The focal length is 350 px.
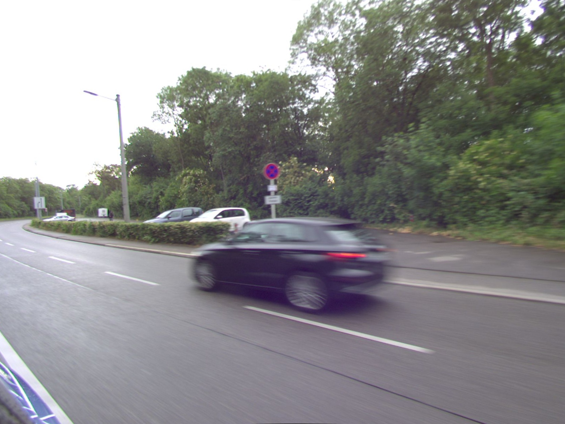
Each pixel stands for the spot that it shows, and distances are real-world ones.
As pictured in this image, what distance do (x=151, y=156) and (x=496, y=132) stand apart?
53615 mm

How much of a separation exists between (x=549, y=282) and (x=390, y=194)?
13570mm

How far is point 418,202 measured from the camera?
18.1 meters

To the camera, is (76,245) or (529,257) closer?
(529,257)

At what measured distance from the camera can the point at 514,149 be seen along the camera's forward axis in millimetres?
14856

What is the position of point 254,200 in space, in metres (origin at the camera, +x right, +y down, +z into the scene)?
(-2.94, -1.16, 37.22)

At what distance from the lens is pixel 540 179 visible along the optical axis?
11937 mm

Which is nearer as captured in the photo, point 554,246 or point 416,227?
point 554,246

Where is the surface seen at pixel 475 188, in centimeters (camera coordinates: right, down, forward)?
(828, -99, 1478)

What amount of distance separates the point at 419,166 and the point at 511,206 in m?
5.58

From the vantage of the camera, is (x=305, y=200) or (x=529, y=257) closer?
(x=529, y=257)

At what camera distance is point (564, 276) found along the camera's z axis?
6858 millimetres

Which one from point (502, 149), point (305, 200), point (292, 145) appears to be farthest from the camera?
point (292, 145)

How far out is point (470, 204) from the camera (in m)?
14.8

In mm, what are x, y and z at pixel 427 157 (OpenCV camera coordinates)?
(6771, -2466, 16158)

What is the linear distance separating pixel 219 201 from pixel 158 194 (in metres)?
14.7

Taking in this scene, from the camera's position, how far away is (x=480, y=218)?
577 inches

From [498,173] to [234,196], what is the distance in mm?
26421

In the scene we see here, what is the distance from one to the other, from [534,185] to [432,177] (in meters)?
4.65

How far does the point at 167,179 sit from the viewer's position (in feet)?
176

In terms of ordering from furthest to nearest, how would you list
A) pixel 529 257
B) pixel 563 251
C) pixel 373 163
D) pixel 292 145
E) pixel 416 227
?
pixel 292 145 → pixel 373 163 → pixel 416 227 → pixel 563 251 → pixel 529 257

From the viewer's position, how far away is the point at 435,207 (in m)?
17.3

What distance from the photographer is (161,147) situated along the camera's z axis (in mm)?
63132
